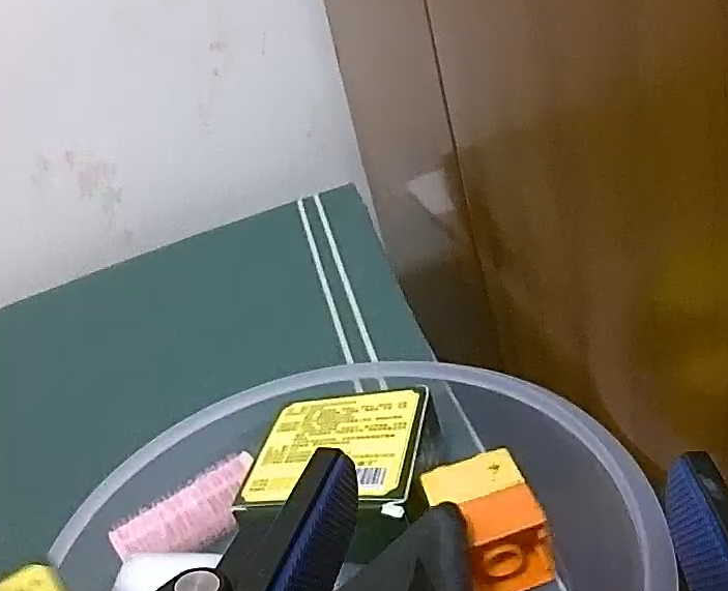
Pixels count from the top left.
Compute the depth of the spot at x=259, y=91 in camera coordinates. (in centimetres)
65.9 cm
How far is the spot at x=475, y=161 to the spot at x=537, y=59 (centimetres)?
9.1 cm
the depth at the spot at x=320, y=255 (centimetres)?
39.0 cm
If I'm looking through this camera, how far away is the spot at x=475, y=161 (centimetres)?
25.6 cm
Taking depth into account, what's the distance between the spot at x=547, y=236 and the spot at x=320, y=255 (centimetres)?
20.4 cm
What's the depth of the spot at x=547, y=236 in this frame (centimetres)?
20.6 cm
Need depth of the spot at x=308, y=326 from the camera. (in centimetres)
35.2 cm
